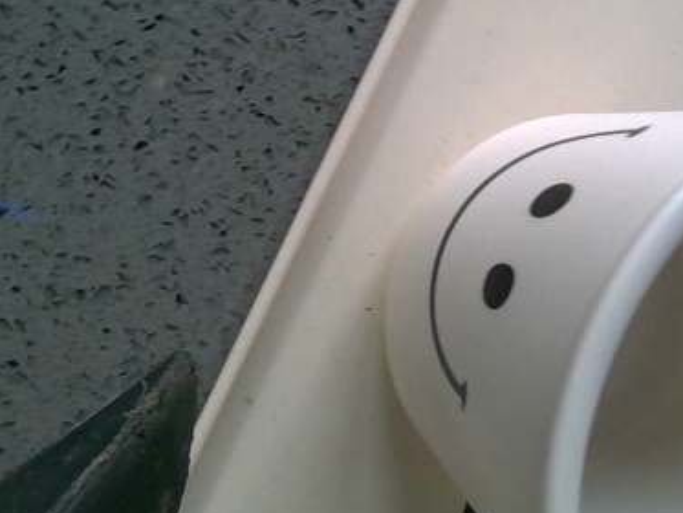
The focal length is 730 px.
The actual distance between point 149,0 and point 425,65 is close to 58 mm.
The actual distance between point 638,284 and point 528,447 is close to 23 mm.
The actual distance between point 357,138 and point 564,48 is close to 55 mm.
